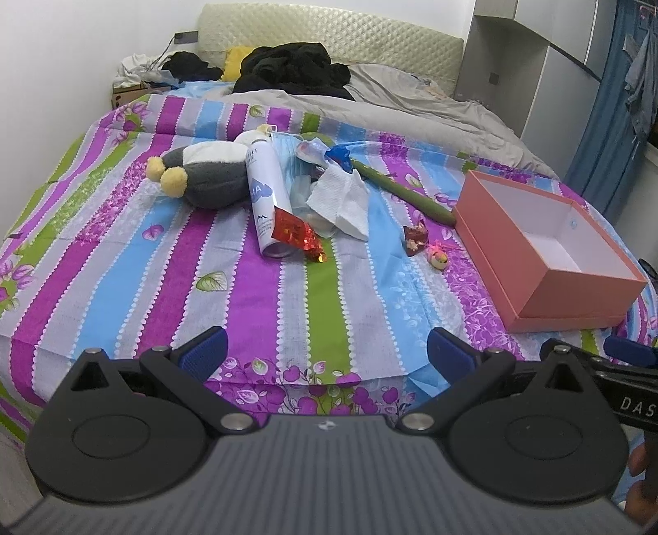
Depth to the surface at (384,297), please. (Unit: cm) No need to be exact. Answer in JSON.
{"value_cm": 43}

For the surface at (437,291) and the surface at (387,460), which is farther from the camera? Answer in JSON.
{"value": "surface at (437,291)"}

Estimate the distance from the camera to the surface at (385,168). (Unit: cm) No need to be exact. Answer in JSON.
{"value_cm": 76}

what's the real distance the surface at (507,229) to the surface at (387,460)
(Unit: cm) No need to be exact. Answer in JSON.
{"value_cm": 47}

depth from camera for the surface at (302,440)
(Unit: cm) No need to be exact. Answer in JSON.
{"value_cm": 5}

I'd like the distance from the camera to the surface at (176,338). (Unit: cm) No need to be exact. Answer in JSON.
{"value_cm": 33}

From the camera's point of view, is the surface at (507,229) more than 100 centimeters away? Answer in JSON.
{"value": false}

